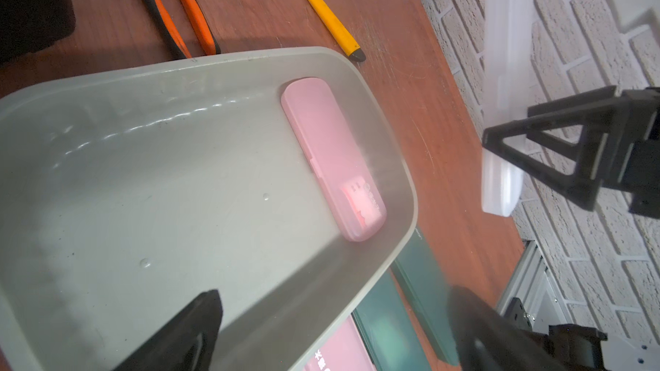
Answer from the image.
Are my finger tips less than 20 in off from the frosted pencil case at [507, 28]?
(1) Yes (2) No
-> (1) Yes
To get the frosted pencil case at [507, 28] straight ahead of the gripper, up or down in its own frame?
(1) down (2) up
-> (2) up
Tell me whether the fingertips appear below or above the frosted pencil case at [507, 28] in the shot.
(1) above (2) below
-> (2) below
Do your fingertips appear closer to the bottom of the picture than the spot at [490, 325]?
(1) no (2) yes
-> (1) no
